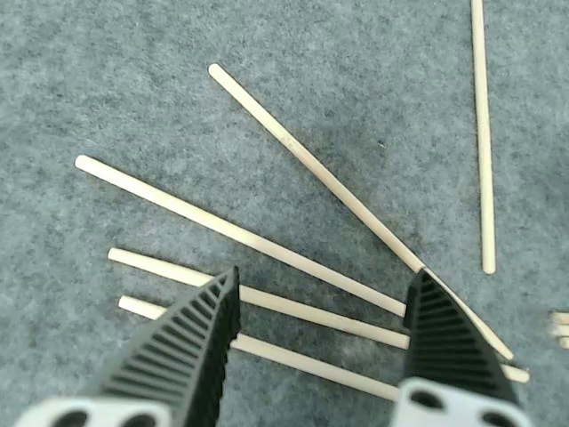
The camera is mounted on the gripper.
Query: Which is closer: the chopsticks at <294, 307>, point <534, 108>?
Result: The chopsticks at <294, 307> is in front.
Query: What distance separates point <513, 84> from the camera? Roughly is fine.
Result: Roughly 19 cm from the viewpoint.
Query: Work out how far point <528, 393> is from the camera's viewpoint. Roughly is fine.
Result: Around 17 cm.
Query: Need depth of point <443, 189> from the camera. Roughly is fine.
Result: 18 cm.
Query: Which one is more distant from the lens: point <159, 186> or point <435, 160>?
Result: Probably point <435, 160>.
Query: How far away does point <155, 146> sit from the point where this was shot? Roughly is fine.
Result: Approximately 16 cm.
